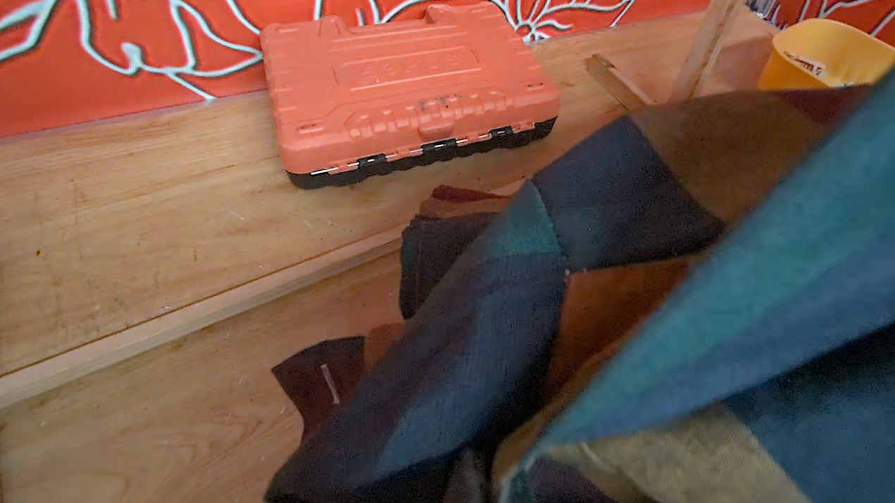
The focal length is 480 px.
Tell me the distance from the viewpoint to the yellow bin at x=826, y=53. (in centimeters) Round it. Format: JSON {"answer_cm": 64}
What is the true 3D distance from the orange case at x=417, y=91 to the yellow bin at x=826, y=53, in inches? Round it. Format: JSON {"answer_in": 22}
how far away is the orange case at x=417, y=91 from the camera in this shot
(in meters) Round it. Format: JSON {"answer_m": 0.45}
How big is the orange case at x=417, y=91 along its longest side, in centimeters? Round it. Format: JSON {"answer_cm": 26}
